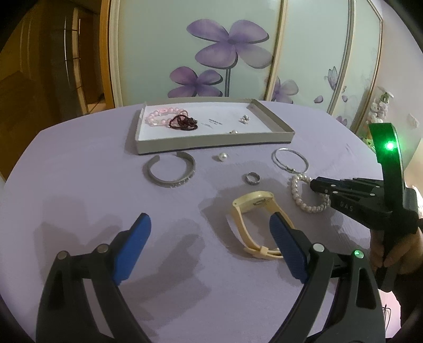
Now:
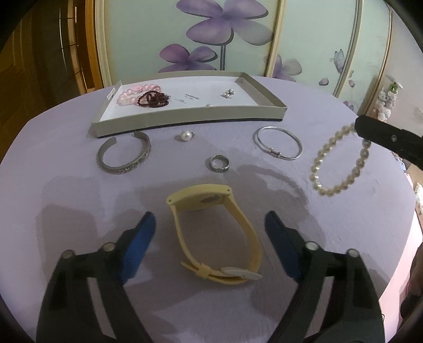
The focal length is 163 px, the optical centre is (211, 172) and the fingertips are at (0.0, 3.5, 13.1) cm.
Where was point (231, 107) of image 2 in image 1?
[253, 134]
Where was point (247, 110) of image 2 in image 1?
[265, 136]
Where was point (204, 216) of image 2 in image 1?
[252, 215]
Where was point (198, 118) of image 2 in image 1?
[228, 142]
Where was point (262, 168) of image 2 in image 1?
[283, 181]
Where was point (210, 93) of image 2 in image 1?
[229, 119]
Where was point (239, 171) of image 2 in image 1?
[268, 184]
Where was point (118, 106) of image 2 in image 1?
[148, 126]
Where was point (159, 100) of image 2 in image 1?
[189, 124]
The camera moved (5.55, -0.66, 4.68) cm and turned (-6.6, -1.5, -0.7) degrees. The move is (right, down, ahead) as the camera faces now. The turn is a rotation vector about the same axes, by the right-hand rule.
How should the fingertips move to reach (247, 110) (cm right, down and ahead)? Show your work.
In image 1: (265, 136)
Lens distortion: too large to triangulate
Depth ≈ 21.6 cm
Right of the camera ≈ 5.2 cm
Down from the camera ≈ -8.8 cm
From the fingertips = (right, down, depth) - fingertips = (5.2, -8.8, 21.6) - (0.0, 3.5, 13.1) = (5.2, -12.3, 8.5) cm
Between the fingers? no
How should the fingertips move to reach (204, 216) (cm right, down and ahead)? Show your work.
In image 1: (252, 215)
Lens distortion: small
Corrected for the turn = (252, 215) rotated by (6.6, 1.5, 0.7) degrees = (255, 196)
Shift in x = 255 - 204 = 51 px
Pixels from centre = 255 - 211 = 44 px
Depth = (focal length × move right - pixels from centre × move ahead) / shift = (163 × 5.55 - 44 × 4.68) / 51 = (904.65 - 205.92) / 51 = 698.73 / 51 = 13.7 cm
Right of the camera = (x - centre x) × depth / focal length = (204 - 211) × 13.7 / 163 = -0.6 cm
Down from the camera = (y - centre y) × depth / focal length = (216 - 172) × 13.7 / 163 = 3.7 cm
From the fingertips = (right, down, depth) - fingertips = (-0.6, 3.7, 13.7) - (0.0, 3.5, 13.1) = (-0.6, 0.2, 0.6) cm
Between the fingers? maybe
